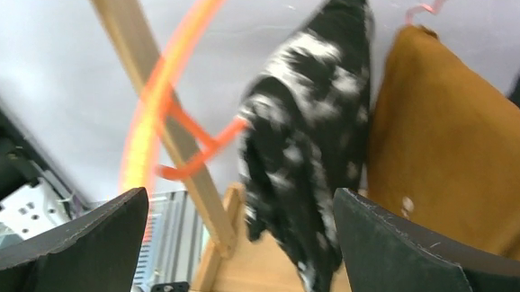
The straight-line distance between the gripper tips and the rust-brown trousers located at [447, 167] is 249 millimeters.
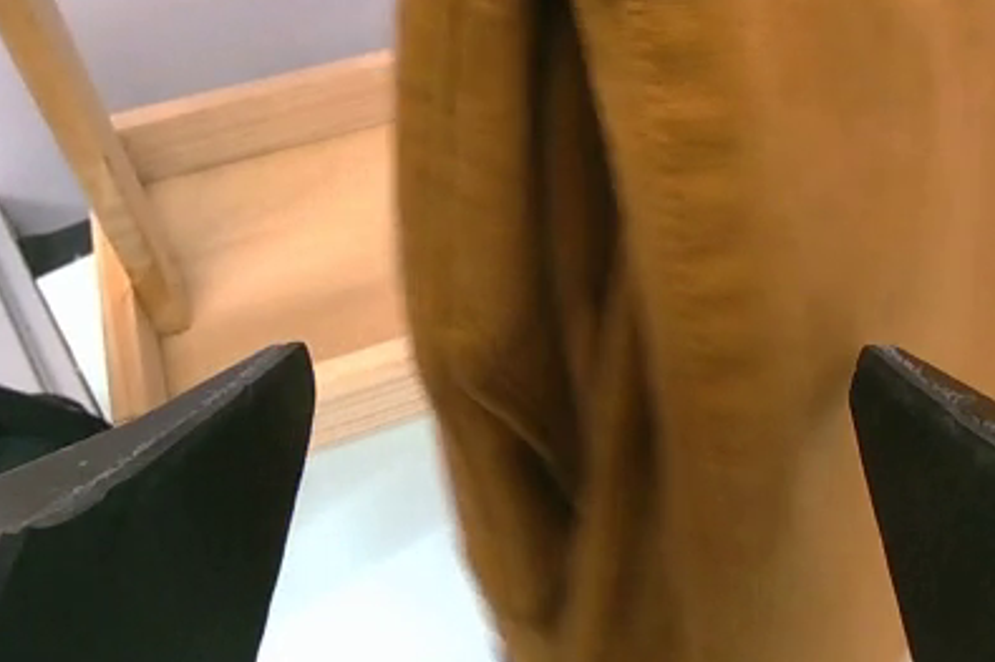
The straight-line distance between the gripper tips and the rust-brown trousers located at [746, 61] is 58 millimeters.
